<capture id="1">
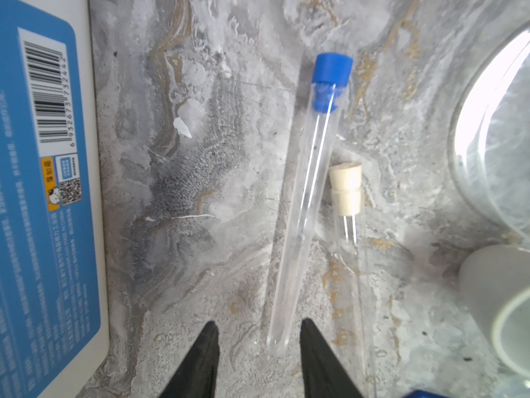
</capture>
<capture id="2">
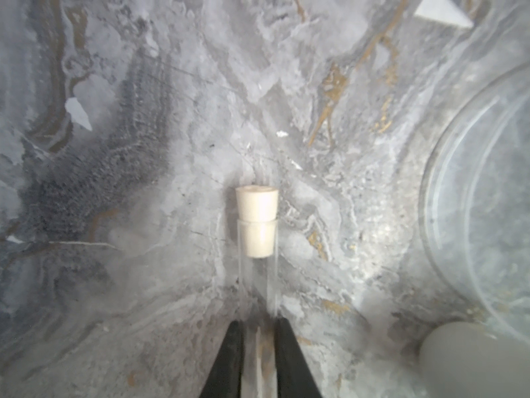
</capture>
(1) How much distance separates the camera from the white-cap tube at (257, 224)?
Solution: 7.7 centimeters
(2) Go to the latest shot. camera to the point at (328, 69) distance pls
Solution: 7.9 centimeters
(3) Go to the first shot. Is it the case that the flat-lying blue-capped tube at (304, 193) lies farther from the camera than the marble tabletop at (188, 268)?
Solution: no
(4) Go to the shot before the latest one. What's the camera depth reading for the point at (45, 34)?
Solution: 9.5 centimeters
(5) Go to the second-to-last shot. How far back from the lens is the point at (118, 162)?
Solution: 14.0 centimeters
